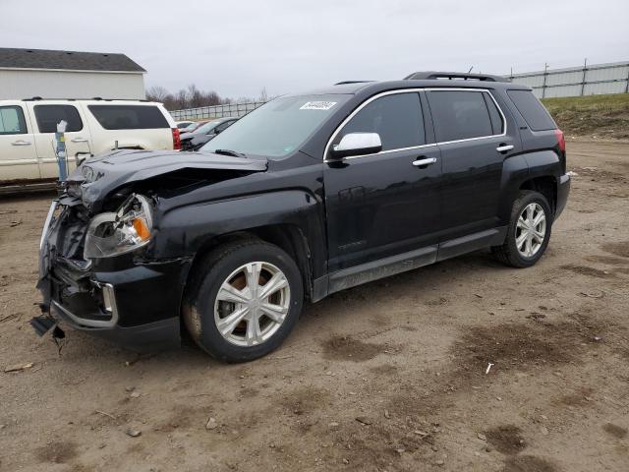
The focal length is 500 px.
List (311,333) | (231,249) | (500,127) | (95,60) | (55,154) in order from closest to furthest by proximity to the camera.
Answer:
(231,249)
(311,333)
(500,127)
(55,154)
(95,60)

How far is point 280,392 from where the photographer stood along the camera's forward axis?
3.03m

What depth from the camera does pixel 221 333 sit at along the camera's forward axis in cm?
319

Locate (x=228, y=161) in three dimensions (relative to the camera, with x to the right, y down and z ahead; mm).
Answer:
(-577, -498, 3357)

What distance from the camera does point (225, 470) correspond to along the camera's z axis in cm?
238

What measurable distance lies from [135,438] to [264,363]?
98 centimetres

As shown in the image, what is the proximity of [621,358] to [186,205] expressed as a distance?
3017 millimetres

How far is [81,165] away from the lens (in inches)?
150

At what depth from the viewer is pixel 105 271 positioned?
2.89 metres

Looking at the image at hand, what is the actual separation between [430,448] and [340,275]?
5.01 ft

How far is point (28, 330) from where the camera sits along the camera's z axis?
154 inches

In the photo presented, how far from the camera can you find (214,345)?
125 inches

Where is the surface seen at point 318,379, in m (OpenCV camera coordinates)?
(0.03, 0.91, 3.17)

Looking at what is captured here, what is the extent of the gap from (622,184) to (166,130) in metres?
9.58

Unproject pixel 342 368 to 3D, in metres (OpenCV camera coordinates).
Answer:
(0.18, 0.87, 3.30)

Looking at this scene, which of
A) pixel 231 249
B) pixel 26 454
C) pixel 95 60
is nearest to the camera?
pixel 26 454

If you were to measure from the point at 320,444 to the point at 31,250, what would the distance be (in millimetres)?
5099

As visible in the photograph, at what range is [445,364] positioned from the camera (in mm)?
3332

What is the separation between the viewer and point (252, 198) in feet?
10.7

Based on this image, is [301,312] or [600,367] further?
[301,312]

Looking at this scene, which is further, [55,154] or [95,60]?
[95,60]

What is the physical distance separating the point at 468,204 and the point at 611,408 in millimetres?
2155

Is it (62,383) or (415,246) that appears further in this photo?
(415,246)
